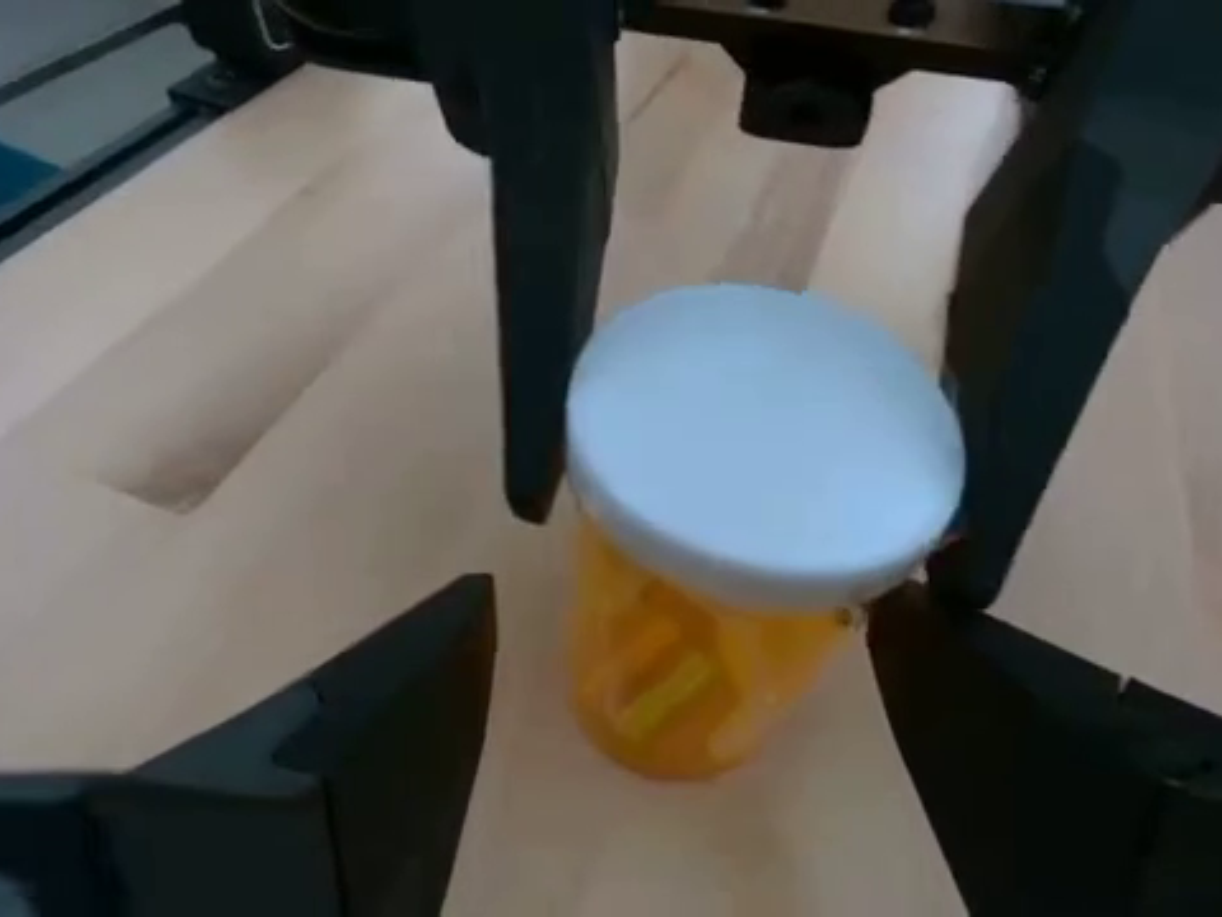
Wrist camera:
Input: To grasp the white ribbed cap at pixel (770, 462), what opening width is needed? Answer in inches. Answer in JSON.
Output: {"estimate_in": 1.8}
